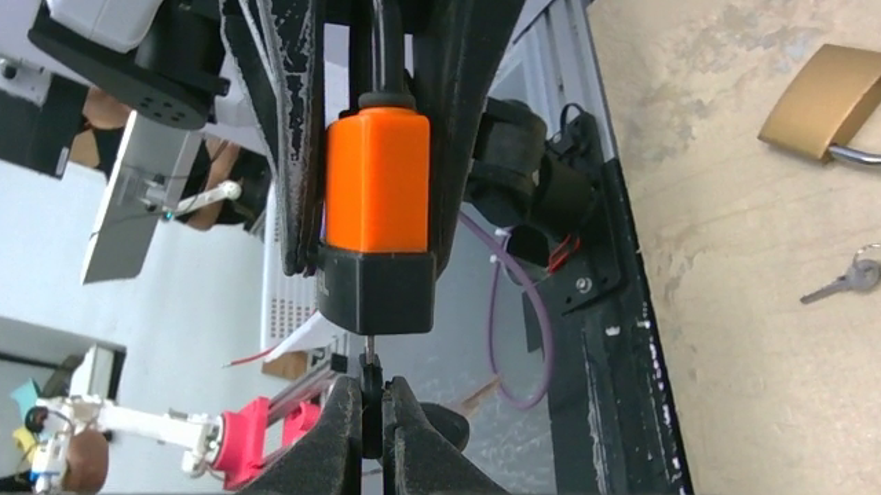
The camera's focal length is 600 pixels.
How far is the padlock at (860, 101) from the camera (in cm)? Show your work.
True size ≈ 6.8 cm
Endpoints: (850, 161), (870, 51)
Size in the image = √((870 - 850)² + (161 - 51)²) = 112 px
Distance = focal length × true size / size in the image = 600 × 6.8 / 112 = 36.4 cm
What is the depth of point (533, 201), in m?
0.499
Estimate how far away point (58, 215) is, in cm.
264.9
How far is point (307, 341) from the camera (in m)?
0.878
